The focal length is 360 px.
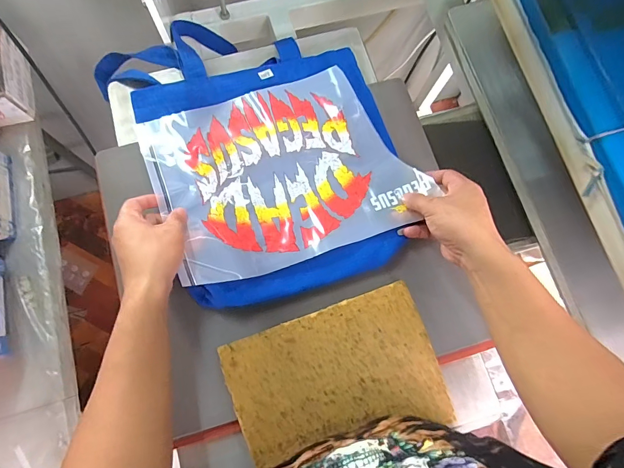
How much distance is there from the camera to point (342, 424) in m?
0.426

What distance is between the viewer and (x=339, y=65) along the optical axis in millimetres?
515

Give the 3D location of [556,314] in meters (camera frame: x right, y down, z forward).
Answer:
(0.233, 0.077, 0.354)

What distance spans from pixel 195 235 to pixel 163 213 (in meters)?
0.050

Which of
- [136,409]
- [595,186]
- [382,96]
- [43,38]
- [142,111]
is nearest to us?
[136,409]

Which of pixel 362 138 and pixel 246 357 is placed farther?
pixel 362 138

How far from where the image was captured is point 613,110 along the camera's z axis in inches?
15.84

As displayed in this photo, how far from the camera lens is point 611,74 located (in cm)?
41.2

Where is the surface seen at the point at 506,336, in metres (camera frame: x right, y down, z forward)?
(0.195, 0.104, 0.370)

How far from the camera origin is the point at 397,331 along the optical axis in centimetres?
44.4

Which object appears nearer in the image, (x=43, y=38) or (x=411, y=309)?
(x=411, y=309)

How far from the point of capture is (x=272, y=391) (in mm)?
418

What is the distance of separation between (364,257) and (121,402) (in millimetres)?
307

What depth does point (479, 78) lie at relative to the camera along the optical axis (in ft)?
1.837

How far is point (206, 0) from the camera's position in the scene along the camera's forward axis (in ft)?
2.326

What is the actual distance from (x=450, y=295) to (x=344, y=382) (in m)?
0.178

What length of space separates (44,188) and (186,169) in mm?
335

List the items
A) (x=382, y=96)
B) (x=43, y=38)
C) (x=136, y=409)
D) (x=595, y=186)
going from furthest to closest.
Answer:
(x=43, y=38) → (x=382, y=96) → (x=595, y=186) → (x=136, y=409)

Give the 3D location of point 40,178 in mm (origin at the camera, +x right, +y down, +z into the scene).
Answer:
(-486, -100, 610)

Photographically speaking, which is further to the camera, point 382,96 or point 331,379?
point 382,96

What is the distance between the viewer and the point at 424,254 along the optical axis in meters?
0.481

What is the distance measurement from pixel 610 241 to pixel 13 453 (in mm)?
830

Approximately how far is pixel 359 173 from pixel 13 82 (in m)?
0.590
